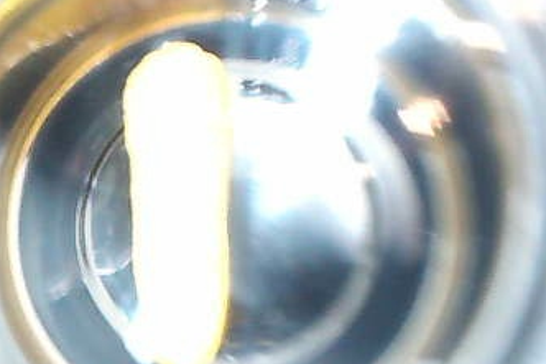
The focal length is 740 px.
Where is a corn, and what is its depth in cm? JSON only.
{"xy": [178, 206], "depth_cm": 29.9}
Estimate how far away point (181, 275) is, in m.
0.300
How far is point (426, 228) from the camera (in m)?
0.318
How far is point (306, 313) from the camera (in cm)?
34.0
